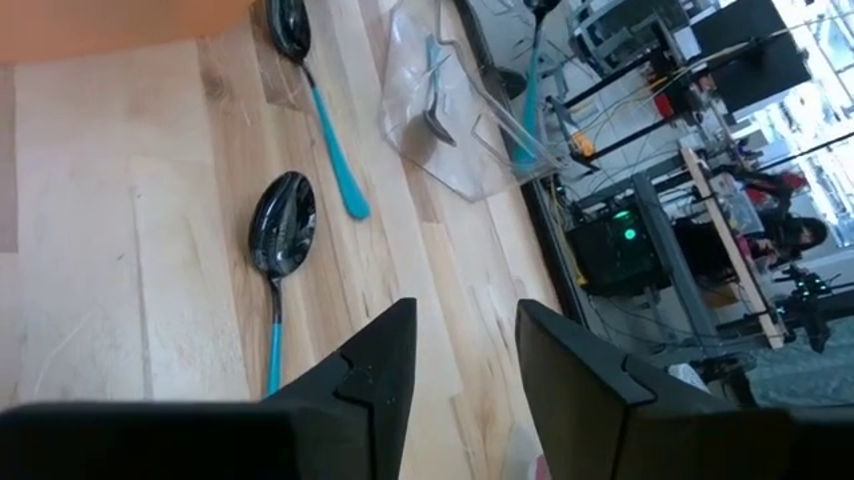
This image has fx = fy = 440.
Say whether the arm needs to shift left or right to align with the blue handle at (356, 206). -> Left
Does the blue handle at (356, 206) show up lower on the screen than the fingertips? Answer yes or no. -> No
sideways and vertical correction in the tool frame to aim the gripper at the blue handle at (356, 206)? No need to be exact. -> Left by 0.07 metres, down by 0.04 metres
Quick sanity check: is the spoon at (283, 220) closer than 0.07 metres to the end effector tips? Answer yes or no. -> No
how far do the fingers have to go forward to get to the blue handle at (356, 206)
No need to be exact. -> 0.23 metres
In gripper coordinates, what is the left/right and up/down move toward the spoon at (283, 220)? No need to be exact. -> Left by 0.10 metres, down by 0.02 metres
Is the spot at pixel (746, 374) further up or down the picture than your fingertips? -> Down
